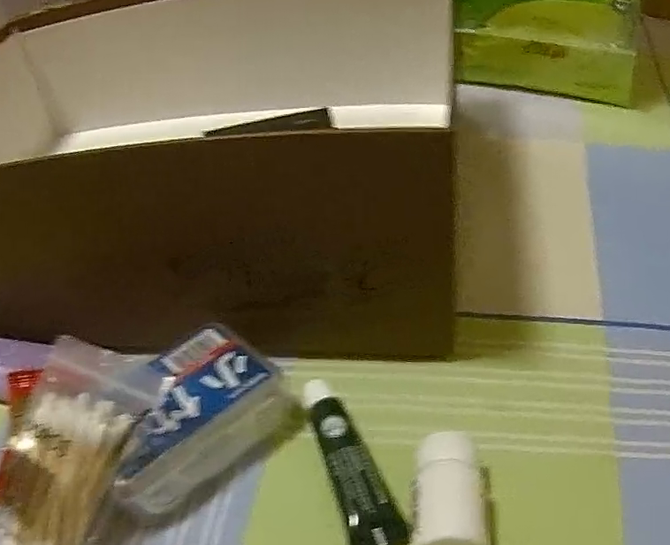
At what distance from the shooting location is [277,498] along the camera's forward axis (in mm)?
252

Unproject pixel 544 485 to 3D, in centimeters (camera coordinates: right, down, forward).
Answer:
(8.4, 8.2, 24.2)

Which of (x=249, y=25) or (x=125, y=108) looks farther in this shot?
(x=125, y=108)

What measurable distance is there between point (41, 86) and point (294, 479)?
1.347 feet

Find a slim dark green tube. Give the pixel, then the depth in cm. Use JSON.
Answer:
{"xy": [356, 476], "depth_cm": 24.5}

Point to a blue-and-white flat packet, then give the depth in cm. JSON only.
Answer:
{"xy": [209, 423], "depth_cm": 25.0}

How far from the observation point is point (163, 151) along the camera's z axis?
0.784 feet

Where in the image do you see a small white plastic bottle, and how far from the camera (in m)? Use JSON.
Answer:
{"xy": [450, 502], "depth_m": 0.215}

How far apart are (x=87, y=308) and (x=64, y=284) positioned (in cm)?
1.8

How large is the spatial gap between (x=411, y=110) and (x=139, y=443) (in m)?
0.32

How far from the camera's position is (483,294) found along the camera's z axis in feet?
1.07

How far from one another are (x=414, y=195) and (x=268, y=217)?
0.06 meters

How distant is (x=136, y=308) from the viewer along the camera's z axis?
0.993 ft

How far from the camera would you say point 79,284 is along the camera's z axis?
0.30 meters

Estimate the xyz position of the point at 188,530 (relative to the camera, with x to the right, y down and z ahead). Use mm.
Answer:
(-59, 101, 245)

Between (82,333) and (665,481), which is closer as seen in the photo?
(665,481)

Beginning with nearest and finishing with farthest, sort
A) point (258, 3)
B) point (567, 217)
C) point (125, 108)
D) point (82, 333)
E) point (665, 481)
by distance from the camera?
point (665, 481) → point (82, 333) → point (567, 217) → point (258, 3) → point (125, 108)

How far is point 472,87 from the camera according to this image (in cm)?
49.6

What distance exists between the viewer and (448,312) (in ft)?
0.90

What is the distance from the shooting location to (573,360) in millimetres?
288
